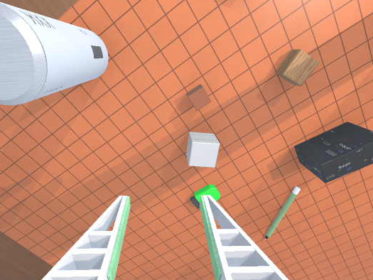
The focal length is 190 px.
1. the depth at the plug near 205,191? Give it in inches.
I'd say 11.6 inches.
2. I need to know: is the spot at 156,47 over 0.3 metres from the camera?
No
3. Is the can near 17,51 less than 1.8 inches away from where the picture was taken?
No
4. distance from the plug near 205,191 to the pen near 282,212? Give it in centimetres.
I'd say 14.0 centimetres.
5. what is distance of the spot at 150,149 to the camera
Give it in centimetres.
Maybe 27.0 centimetres.
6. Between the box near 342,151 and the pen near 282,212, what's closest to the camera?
Going with the box.
